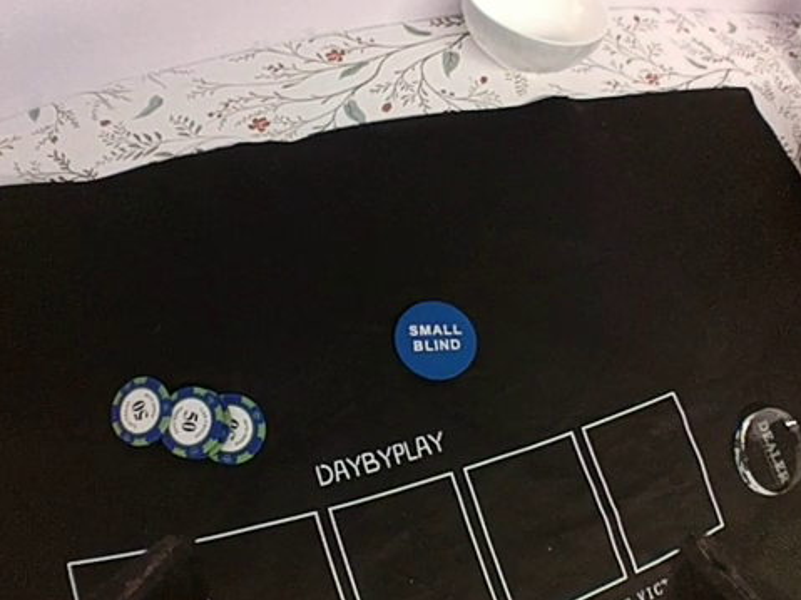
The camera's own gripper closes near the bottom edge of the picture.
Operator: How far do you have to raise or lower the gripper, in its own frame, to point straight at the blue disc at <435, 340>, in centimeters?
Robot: down by 8 centimeters
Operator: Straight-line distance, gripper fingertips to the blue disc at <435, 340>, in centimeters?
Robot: approx. 24 centimeters
